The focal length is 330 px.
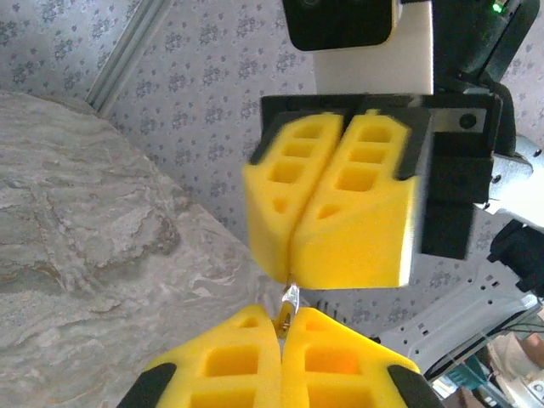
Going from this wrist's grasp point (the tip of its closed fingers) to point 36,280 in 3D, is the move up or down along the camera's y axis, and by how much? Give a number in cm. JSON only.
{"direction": "down", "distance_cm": 5.2}

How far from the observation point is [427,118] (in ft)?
0.34

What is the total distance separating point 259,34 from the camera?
26.16 inches

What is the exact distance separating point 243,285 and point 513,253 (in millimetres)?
437

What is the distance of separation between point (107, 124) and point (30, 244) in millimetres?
435

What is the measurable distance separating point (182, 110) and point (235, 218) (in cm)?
26.5

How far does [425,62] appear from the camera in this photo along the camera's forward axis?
0.386 feet

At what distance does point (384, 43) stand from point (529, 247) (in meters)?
0.36

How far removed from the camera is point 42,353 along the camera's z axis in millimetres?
320

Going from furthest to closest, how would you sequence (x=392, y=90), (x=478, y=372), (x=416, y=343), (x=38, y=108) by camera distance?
(x=478, y=372)
(x=38, y=108)
(x=416, y=343)
(x=392, y=90)

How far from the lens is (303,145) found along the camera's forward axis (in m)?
0.10

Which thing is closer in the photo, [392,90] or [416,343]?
[392,90]

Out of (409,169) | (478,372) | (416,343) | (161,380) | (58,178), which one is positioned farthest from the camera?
(478,372)

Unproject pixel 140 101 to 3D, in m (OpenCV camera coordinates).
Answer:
(-0.291, -0.230, 0.744)

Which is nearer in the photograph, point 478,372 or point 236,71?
point 236,71

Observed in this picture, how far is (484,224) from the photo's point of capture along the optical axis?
0.65 metres

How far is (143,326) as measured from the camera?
420mm

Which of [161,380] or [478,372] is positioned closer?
[161,380]

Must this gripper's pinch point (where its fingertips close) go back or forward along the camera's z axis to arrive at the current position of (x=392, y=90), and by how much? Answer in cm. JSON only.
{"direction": "forward", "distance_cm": 3.3}

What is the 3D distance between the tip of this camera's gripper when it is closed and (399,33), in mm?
108

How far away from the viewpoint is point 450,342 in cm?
39.3

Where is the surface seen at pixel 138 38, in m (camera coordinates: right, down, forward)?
(-0.283, -0.357, 0.714)

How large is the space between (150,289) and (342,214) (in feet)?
1.49

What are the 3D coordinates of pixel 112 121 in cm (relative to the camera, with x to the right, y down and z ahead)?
(-36.5, -19.2, 76.8)

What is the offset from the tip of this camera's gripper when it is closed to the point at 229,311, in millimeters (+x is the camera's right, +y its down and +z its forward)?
(-70, 144, 461)

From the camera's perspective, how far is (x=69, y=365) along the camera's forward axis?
0.33m

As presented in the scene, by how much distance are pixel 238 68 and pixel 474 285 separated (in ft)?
1.87
